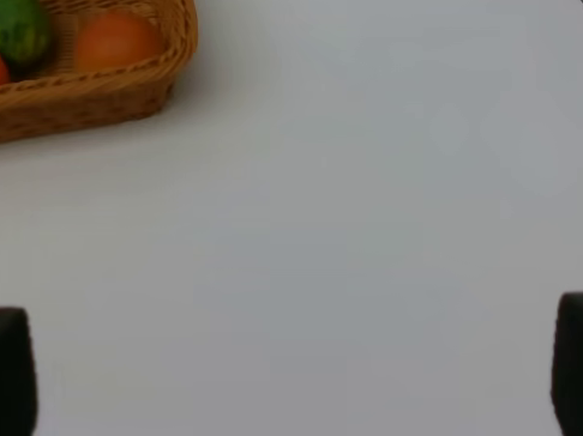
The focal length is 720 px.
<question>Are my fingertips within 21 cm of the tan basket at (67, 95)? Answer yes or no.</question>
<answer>No.</answer>
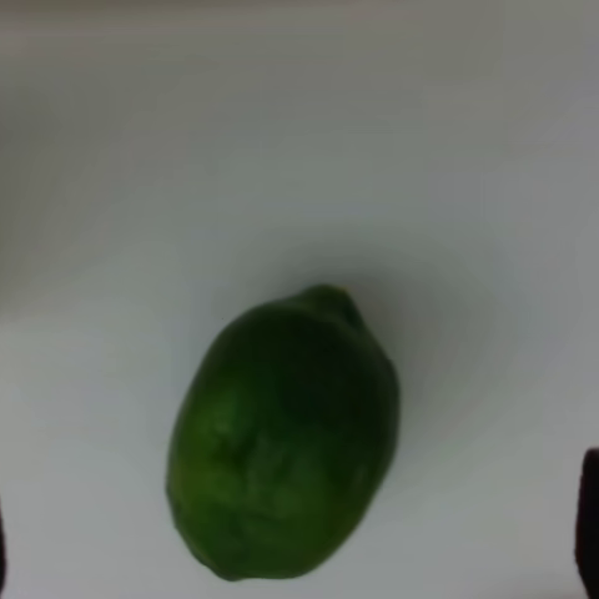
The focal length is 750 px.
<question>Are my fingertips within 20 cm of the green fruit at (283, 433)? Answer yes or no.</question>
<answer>Yes.</answer>
